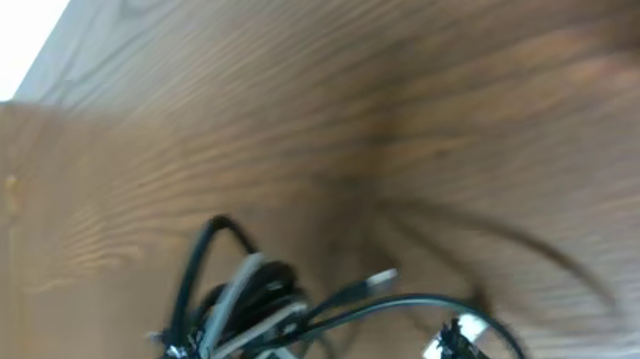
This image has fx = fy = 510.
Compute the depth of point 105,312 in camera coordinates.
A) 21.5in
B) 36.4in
A
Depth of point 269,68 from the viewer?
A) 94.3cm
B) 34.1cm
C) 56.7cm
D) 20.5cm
B
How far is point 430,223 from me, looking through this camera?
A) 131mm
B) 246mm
B
